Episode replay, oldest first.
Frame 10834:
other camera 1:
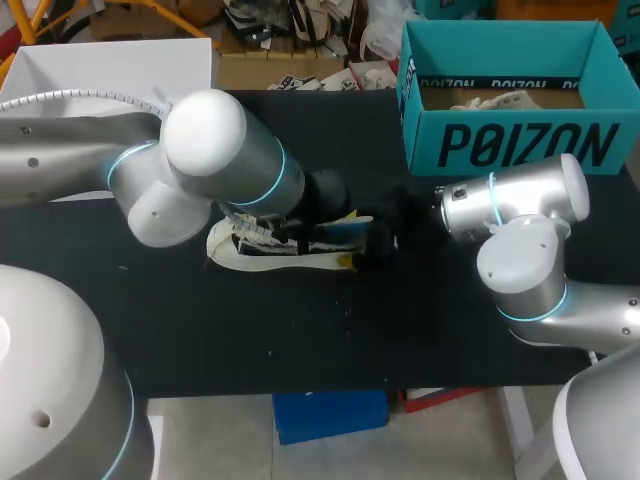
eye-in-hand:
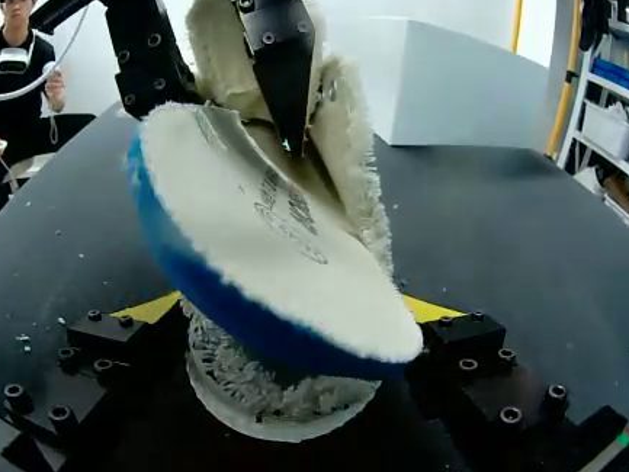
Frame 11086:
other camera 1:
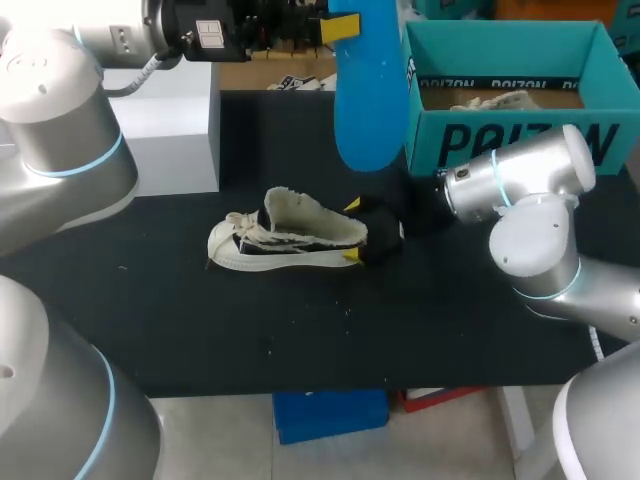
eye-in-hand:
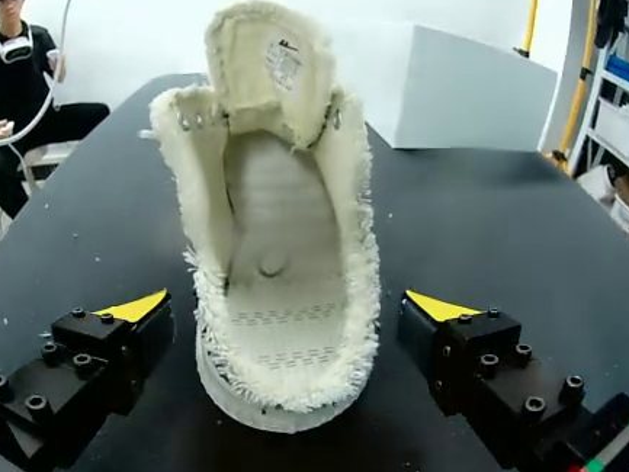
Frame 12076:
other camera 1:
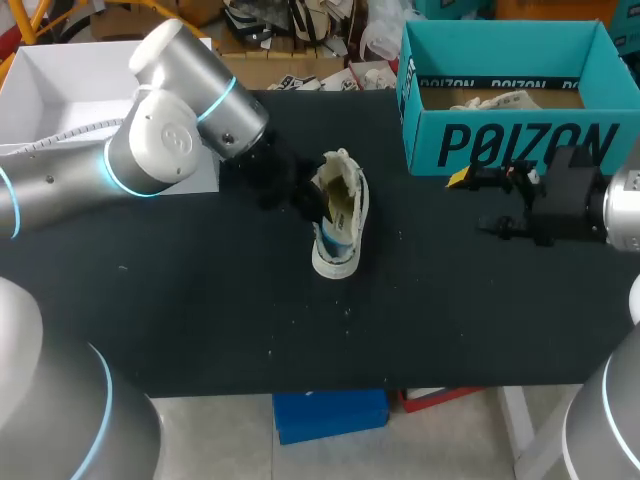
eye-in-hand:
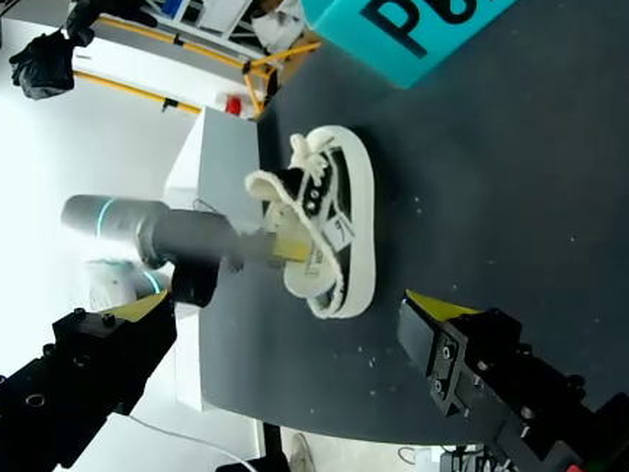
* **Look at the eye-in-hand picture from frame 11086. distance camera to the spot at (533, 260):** 20.5cm
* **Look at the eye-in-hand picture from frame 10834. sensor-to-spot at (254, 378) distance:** 7.8cm
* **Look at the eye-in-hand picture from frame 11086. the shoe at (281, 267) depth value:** 16.7cm
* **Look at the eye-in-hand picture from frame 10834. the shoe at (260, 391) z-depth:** 7.7cm
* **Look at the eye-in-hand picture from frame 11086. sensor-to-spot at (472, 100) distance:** 31.0cm
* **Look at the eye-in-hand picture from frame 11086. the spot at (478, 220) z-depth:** 24.2cm
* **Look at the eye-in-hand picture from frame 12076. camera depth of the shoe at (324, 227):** 34.5cm
